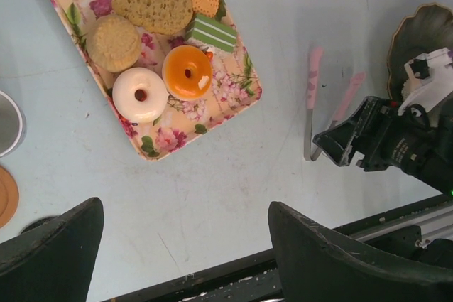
**Give the straight-line distance between the white donut and the tool tip. Answer in m. Reply in plain English.**
About 0.27 meters from the white donut.

**what's the forward distance to the orange sweet at column 187, row 64 from the fingertips along the tool axis
Answer in m. Reply in plain English.**
Approximately 0.27 meters.

**Along the approach vector, what's the offset from the TCP to the floral tray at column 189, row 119 in m? Reply in plain English.**
Still 0.25 meters.

